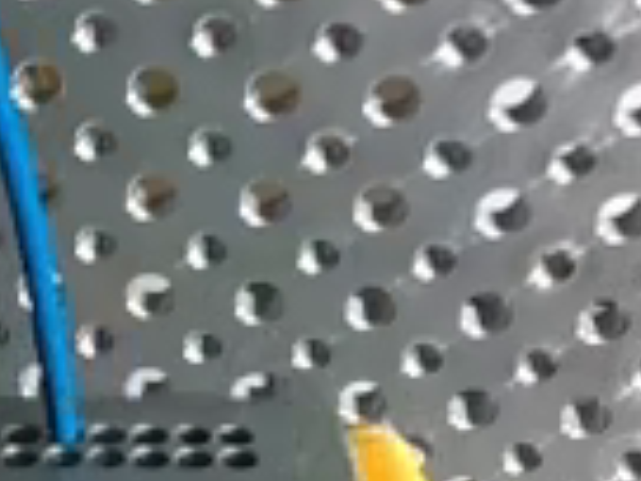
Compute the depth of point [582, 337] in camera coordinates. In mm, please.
264 millimetres
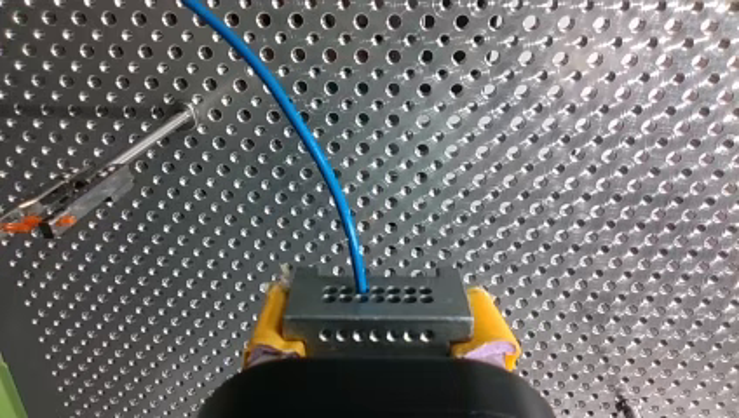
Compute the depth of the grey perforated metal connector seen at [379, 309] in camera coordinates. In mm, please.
114 millimetres
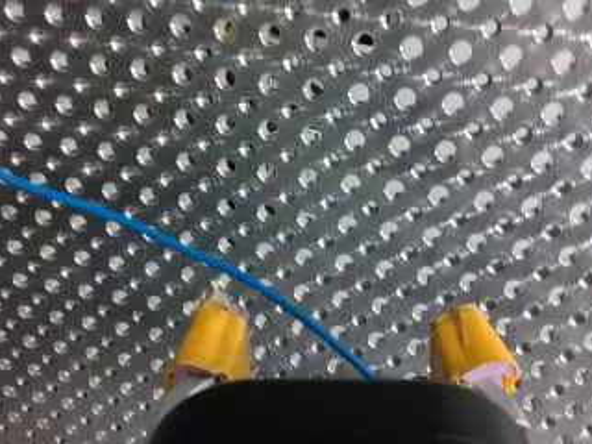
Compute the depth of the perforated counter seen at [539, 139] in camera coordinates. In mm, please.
227 millimetres
